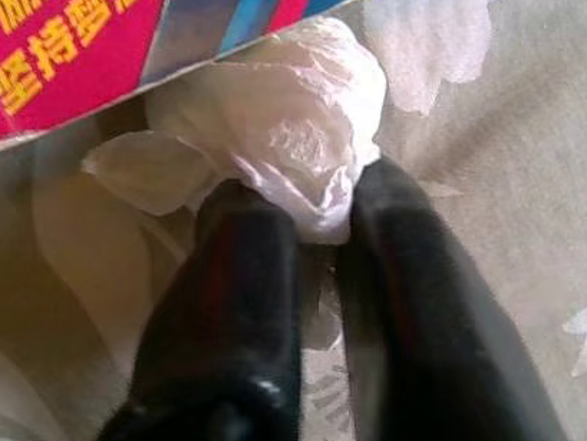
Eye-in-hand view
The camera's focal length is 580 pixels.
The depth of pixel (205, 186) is 9.0 cm.
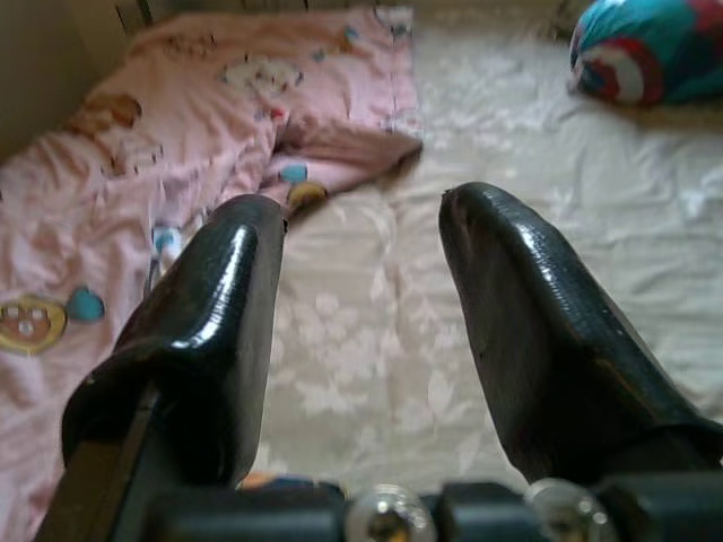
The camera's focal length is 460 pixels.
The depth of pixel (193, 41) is 101.4 cm.
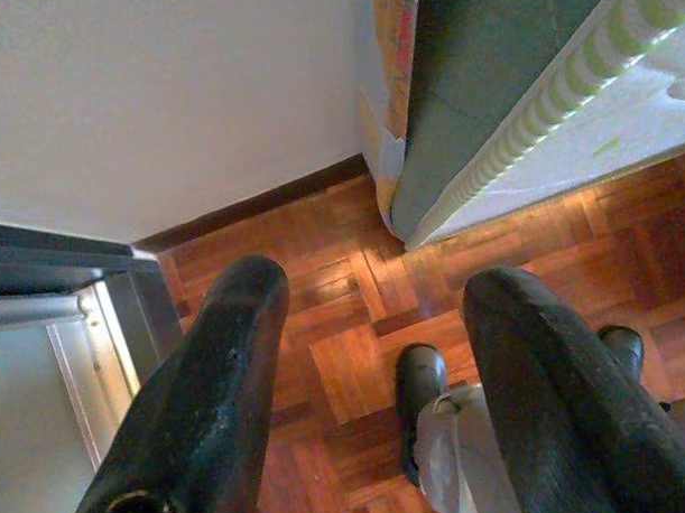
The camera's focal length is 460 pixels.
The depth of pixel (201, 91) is 34.2 cm.
